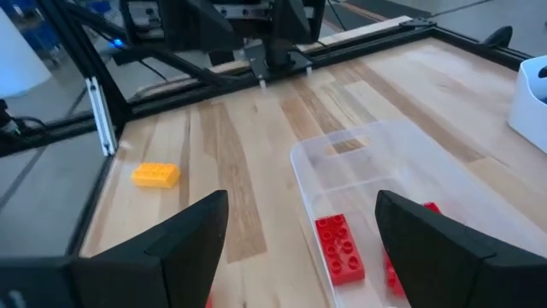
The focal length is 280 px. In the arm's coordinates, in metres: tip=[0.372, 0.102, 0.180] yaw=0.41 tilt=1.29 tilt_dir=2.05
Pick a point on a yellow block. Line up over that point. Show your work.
Yellow block: pixel (158, 175)
Going straight down, the gripper lands: below the picture
Gap right in the picture ≈ -0.224 m
Gap up in the picture ≈ 0.226 m
Picture right, in the arm's axes = (cos(yaw), sin(yaw)) = (cos(0.41), sin(0.41)) = (0.917, 0.399)
Picture up, in the arm's axes = (-sin(yaw), cos(yaw)) = (-0.399, 0.917)
Move = gap right * picture right + gap up * picture up = -0.224 * (0.917, 0.399) + 0.226 * (-0.399, 0.917) = (-0.296, 0.118) m
New position = tip + move = (0.372, 0.102) + (-0.296, 0.118) = (0.076, 0.220) m
Length of the move = sqrt((-0.296)^2 + 0.118^2) = 0.319 m
Lined up before the move (within 0.02 m)? 0.319 >= 0.02, so no
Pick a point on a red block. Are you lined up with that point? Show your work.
Red block: pixel (343, 257)
Going straight down, the gripper lands: below the picture
Gap right in the picture ≈ 0.015 m
Gap up in the picture ≈ 0.071 m
Picture right, in the arm's axes = (cos(yaw), sin(yaw)) = (cos(0.41), sin(0.41)) = (0.917, 0.399)
Picture up, in the arm's axes = (-sin(yaw), cos(yaw)) = (-0.399, 0.917)
Move = gap right * picture right + gap up * picture up = 0.015 * (0.917, 0.399) + 0.071 * (-0.399, 0.917) = (-0.015, 0.071) m
New position = tip + move = (0.372, 0.102) + (-0.015, 0.071) = (0.357, 0.173) m
Length of the move = sqrt((-0.015)^2 + 0.071^2) = 0.073 m
Lined up (within 0.02 m)? 0.073 >= 0.02, so no
